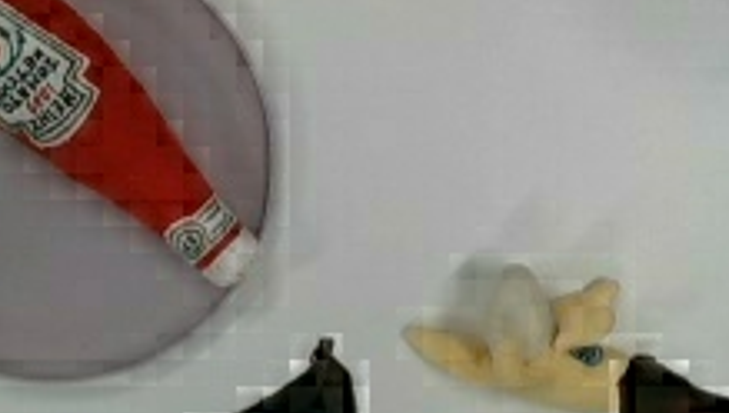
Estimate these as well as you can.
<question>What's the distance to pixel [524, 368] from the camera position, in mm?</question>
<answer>Around 577 millimetres</answer>
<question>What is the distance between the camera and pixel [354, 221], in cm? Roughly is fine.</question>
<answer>Around 59 centimetres</answer>
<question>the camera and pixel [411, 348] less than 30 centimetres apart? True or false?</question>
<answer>False</answer>
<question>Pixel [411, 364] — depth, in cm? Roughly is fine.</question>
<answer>Around 59 centimetres</answer>
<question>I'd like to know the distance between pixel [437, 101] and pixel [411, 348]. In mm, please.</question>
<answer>Around 142 millimetres</answer>
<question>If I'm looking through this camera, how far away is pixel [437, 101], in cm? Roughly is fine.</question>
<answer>Around 59 centimetres</answer>
